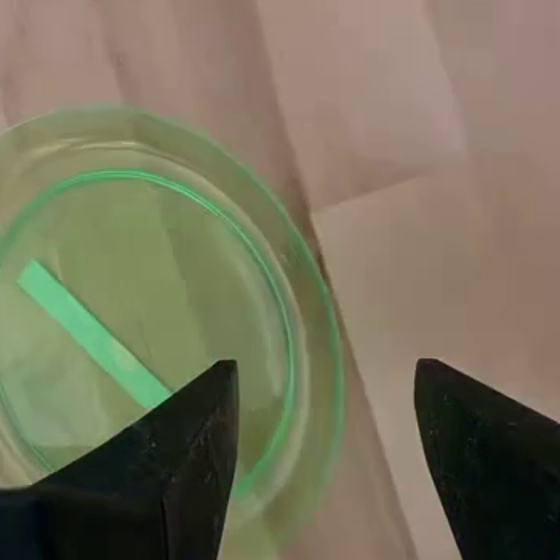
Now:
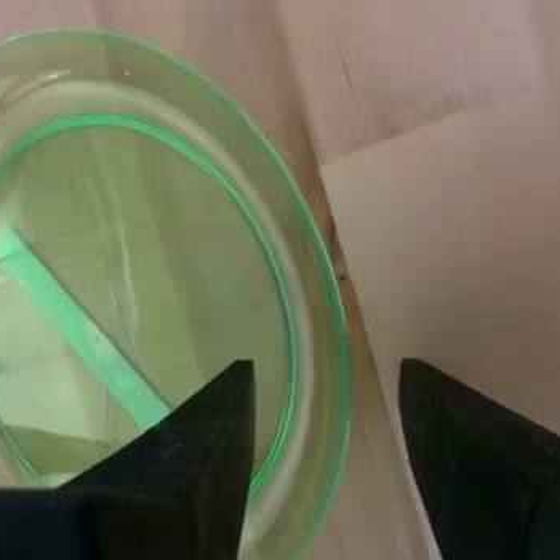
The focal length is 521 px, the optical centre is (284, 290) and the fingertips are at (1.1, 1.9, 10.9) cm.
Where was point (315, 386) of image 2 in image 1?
[312, 383]
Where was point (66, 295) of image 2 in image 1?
[89, 315]
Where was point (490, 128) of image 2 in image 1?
[435, 187]
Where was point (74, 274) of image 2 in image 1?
[97, 298]
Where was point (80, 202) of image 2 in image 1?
[103, 238]
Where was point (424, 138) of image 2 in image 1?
[389, 195]
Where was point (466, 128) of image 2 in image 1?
[418, 188]
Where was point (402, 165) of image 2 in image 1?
[374, 214]
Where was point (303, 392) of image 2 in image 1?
[302, 388]
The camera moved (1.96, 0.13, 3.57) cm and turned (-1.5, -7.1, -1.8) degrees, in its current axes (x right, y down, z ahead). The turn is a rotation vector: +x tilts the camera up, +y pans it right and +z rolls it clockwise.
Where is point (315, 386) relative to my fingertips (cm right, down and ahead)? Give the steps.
In image 1: (312, 383)
Lens distortion: small
With the camera's turn undone = (312, 383) rotated by (1.5, 7.1, 1.8) degrees = (374, 372)
Disparity in x = 374 - 315 = 59 px
Pixels from centre = 374 - 284 = 90 px
Depth = (focal length * move right - pixels from centre * move ahead) / disparity = (521 * 1.96 - 90 * 3.57) / 59 = (1021.16 - 321.3) / 59 = 699.86 / 59 = 11.9 cm
Right of the camera = (x - centre x) * depth / focal length = (315 - 284) * 11.9 / 521 = 0.7 cm
Down from the camera = (y - centre y) * depth / focal length = (386 - 290) * 11.9 / 521 = 2.2 cm
Offset = (right, down, depth) - fingertips = (0.7, 2.2, 11.9) - (1.1, 1.9, 10.9) = (-0.4, 0.3, 1.0) cm
Is that point where the fingertips would close? maybe
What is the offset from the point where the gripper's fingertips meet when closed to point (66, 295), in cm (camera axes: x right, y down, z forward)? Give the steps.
In image 1: (89, 315)
Lens distortion: small
With the camera's turn undone = (89, 315) rotated by (1.5, 7.1, 1.8) degrees = (159, 296)
Disparity in x = 159 - 66 = 93 px
Pixels from centre = 159 - 284 = -125 px
Depth = (focal length * move right - pixels from centre * move ahead) / disparity = (521 * 1.96 - (-125) * 3.57) / 93 = (1021.16 - (-446.25)) / 93 = 1467.41 / 93 = 15.8 cm
Right of the camera = (x - centre x) * depth / focal length = (66 - 284) * 15.8 / 521 = -6.6 cm
Down from the camera = (y - centre y) * depth / focal length = (295 - 290) * 15.8 / 521 = 0.2 cm
Offset = (right, down, depth) - fingertips = (-6.6, 0.2, 15.8) - (1.1, 1.9, 10.9) = (-7.7, -1.7, 4.9) cm
Is that point where the fingertips would close? no
